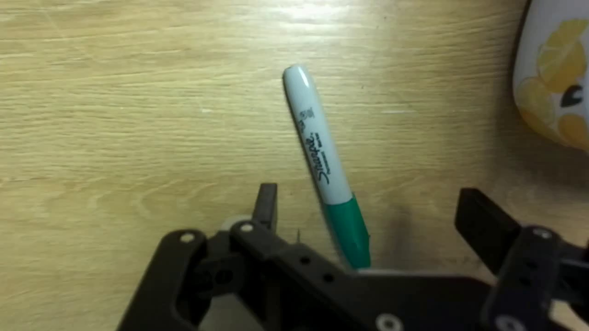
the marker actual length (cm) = 14
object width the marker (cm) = 2
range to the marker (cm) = 21
